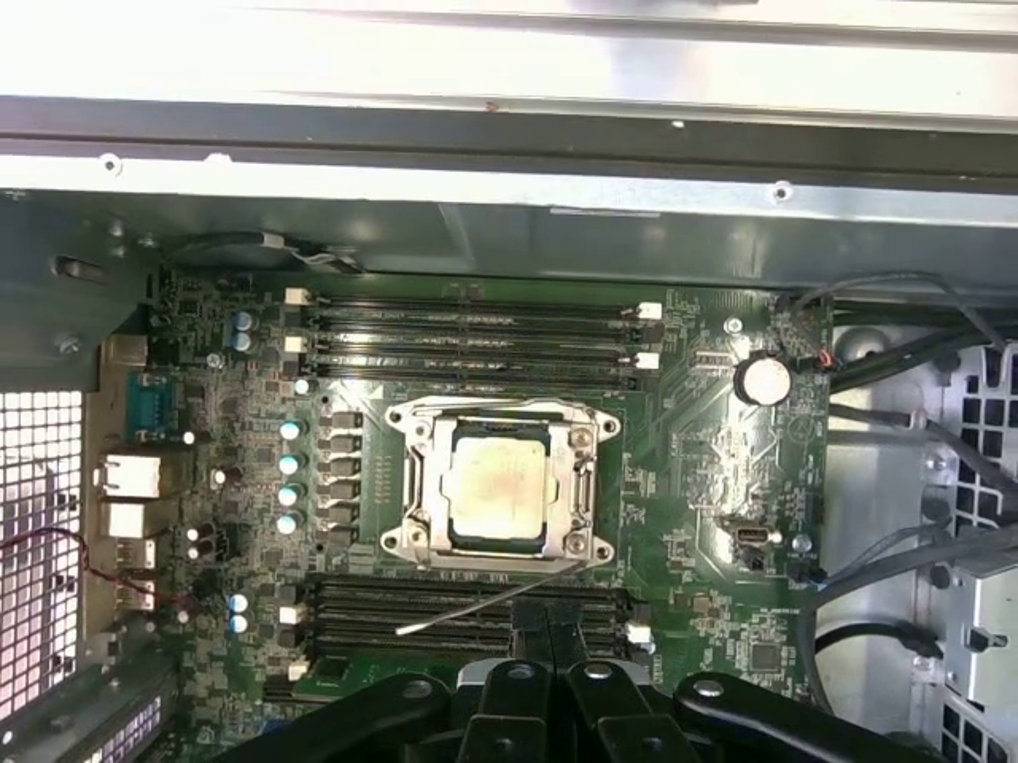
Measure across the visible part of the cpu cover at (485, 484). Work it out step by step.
Physical size ≈ 8.2 cm
Edge pixels: (405, 482), (594, 488)
Size in the image = √((594 - 405)² + (488 - 482)²) = 189 px
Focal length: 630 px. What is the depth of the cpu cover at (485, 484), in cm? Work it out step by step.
Depth = focal length × physical size / size in the image = 630 × 8.2 / 189 = 27.3 cm
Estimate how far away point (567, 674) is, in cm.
11.9
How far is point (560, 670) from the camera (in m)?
0.12
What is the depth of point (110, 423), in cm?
25.9
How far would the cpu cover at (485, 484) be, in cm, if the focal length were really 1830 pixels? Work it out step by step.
Depth = focal length × physical size / size in the image = 1830 × 8.2 / 189 = 79.4 cm
